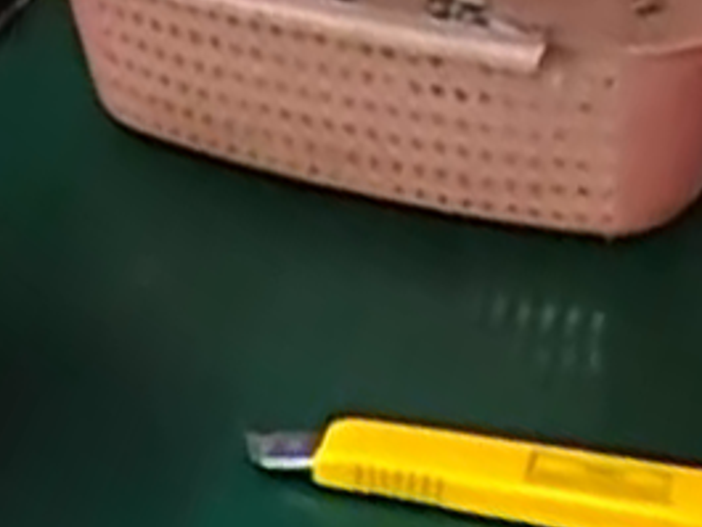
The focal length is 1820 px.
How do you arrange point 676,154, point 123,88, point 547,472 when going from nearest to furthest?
point 547,472, point 676,154, point 123,88

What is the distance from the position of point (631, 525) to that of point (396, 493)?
50 mm

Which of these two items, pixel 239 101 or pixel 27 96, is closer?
pixel 239 101

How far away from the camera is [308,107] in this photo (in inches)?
18.07

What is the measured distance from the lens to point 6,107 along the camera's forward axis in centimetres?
53.5

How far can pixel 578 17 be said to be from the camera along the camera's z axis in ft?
1.886

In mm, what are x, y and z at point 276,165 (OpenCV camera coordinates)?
(-19, -26, 478)

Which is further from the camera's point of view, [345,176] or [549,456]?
[345,176]

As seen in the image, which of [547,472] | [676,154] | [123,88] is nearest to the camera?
[547,472]

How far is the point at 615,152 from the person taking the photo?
1.457 ft

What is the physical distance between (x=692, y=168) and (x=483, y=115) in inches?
2.16

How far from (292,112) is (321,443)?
10.2cm

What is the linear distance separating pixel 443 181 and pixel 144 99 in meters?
0.086

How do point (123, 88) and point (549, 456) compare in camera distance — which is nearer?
point (549, 456)

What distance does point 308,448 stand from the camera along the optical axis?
1.300ft

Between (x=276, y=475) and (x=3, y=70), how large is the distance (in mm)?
187

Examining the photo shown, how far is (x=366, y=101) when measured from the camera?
17.70 inches

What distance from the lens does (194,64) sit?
0.466m

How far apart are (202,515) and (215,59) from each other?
4.69 inches

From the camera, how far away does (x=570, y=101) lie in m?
0.431

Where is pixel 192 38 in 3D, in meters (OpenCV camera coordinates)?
(-0.040, -0.057, 0.461)

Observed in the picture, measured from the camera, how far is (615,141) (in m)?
0.442

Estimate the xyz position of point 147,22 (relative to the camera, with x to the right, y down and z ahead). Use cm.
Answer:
(-5.2, -6.2, 46.7)
